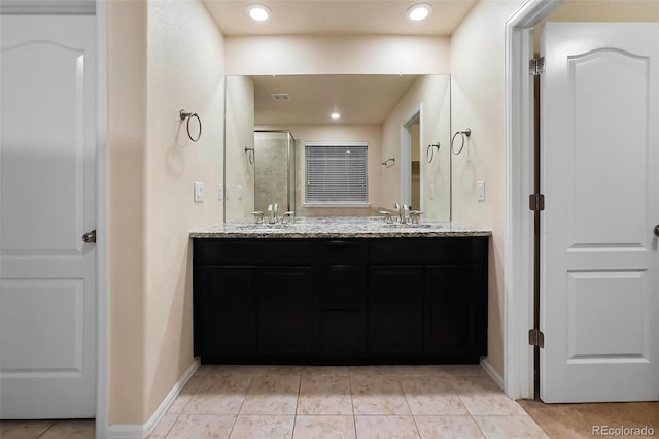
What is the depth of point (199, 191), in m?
2.254
